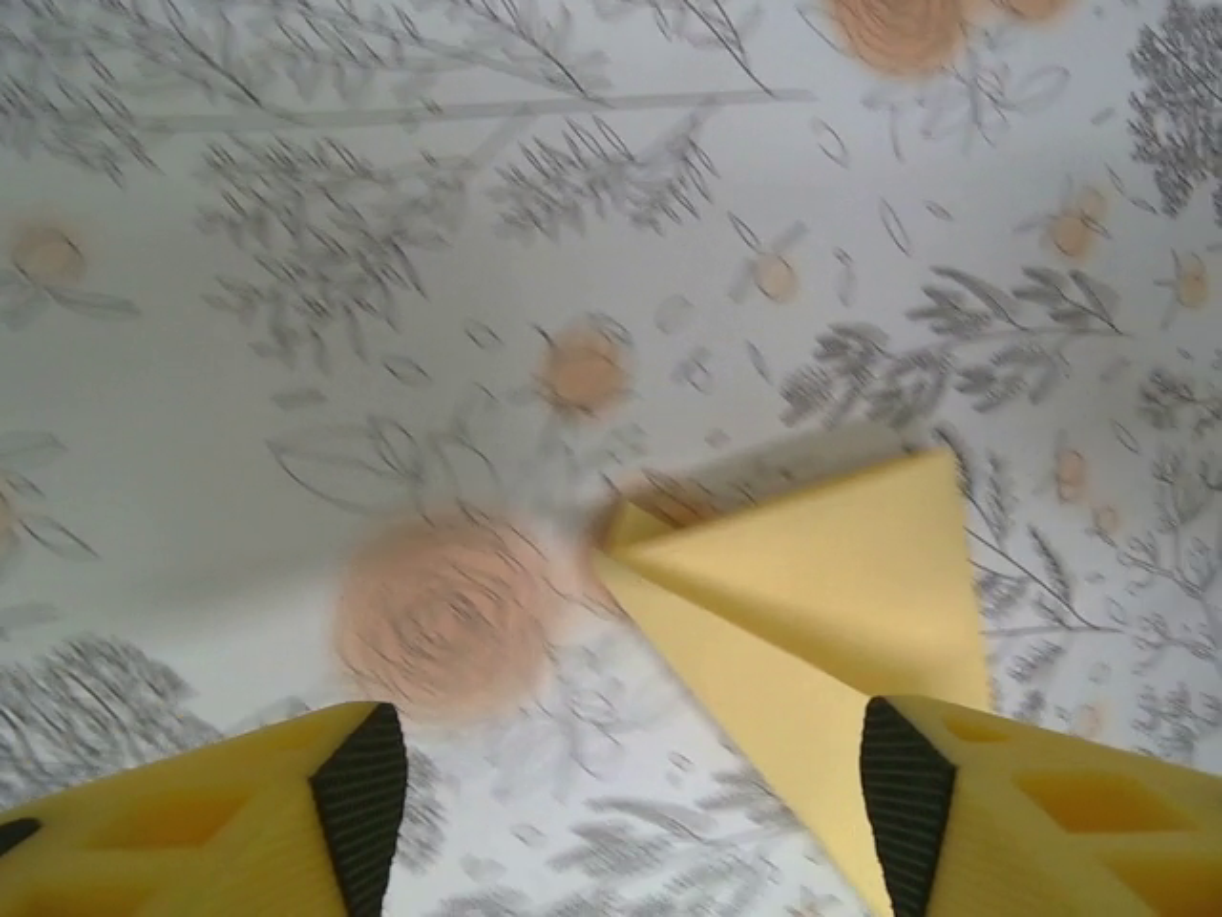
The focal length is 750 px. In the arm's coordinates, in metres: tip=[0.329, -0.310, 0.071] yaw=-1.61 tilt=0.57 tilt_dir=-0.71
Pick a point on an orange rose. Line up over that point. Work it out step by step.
Orange rose: pixel (447, 602)
Where the gripper would land: (525, 633)
Gap right in the image: about -0.015 m
Gap up in the image: about 0.007 m
Image right, in the arm's axes = (cos(yaw), sin(yaw)) = (cos(-1.61), sin(-1.61)) = (-0.039, -0.999)
Image up, in the arm's axes = (-sin(yaw), cos(yaw)) = (0.999, -0.039)
Move = gap right * image right + gap up * image up = -0.015 * (-0.039, -0.999) + 0.007 * (0.999, -0.039) = (0.008, 0.015) m
Goal = tip + move = (0.329, -0.310) + (0.008, 0.015) = (0.337, -0.295) m
Distance to move = sqrt(0.008^2 + 0.015^2) = 0.017 m
Lined up before moving (within 0.02 m)? 0.017 < 0.02, so yes
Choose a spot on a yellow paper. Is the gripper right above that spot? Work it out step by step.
Yellow paper: pixel (808, 602)
Where the gripper would land: (525, 633)
Gap right in the image: about 0.057 m
Gap up in the image: about 0.003 m
Image right, in the arm's axes = (cos(yaw), sin(yaw)) = (cos(-1.61), sin(-1.61)) = (-0.039, -0.999)
Image up, in the arm's axes = (-sin(yaw), cos(yaw)) = (0.999, -0.039)
Move = gap right * image right + gap up * image up = 0.057 * (-0.039, -0.999) + 0.003 * (0.999, -0.039) = (0.001, -0.057) m
Goal = tip + move = (0.329, -0.310) + (0.001, -0.057) = (0.330, -0.367) m
Distance to move = sqrt(0.001^2 + (-0.057)^2) = 0.057 m
Lined up (within 0.02 m)? 0.057 >= 0.02, so no
